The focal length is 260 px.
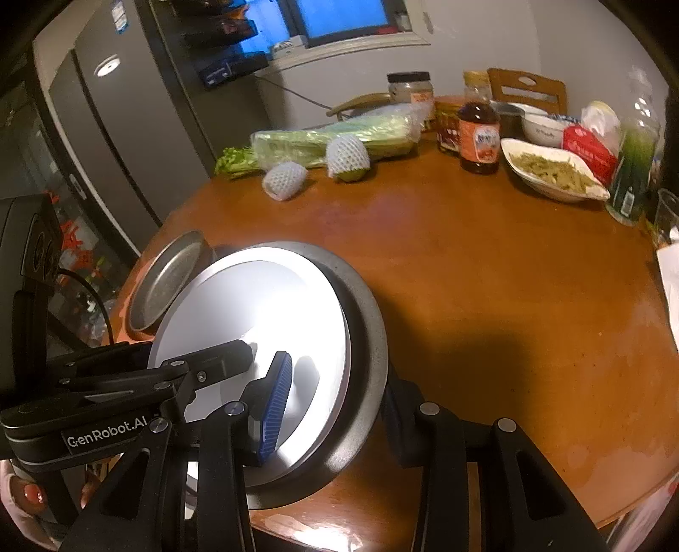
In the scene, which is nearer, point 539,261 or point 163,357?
point 163,357

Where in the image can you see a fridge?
(105,128)

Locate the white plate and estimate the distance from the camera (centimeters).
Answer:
(263, 310), 14.0 centimeters

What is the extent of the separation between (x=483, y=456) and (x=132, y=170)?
4.537ft

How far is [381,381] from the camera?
0.295 feet

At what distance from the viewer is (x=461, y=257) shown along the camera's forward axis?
0.727 feet

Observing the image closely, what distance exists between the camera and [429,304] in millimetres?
199

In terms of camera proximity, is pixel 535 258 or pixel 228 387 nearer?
pixel 228 387

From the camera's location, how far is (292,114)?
3.942 feet

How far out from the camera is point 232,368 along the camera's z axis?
0.424 ft

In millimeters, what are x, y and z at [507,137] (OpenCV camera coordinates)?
(344, -304, 372)

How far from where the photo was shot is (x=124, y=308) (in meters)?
0.251

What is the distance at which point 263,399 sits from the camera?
0.270 ft

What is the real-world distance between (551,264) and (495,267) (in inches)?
2.58

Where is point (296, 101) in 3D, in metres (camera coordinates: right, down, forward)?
(-0.209, -1.018, 1.136)

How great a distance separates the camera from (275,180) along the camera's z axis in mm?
341

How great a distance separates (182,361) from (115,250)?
1904 mm

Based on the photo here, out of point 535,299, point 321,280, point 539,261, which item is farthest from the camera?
point 539,261

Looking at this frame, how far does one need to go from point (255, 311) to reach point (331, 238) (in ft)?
0.530
